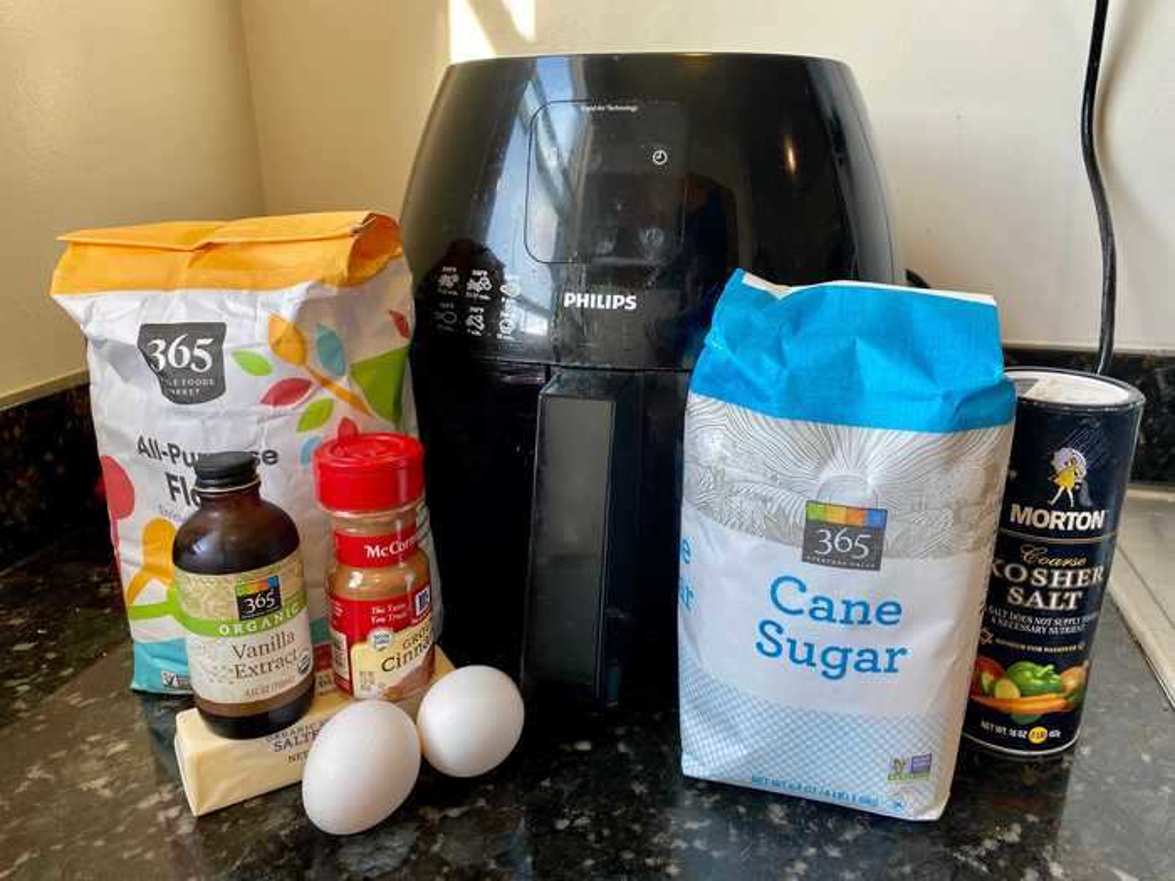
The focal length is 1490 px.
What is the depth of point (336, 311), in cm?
63.8
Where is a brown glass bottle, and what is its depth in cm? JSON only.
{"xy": [242, 604], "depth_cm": 58.9}
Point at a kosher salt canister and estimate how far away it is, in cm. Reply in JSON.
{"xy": [1051, 559], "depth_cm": 60.9}
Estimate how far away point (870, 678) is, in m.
0.576
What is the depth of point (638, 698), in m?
0.679
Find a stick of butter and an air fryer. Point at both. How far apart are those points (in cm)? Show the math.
Stick of butter: pixel (262, 754), depth ≈ 60.5 cm
Air fryer: pixel (605, 321), depth ≈ 63.4 cm
Offset in the image plane ≈ 22.6 cm
Depth offset = 63.4 − 60.5 = 2.9 cm
Straight-line distance = √(offset in the image plane² + depth offset²) = √(22.6² + 2.9²) = 22.8 cm
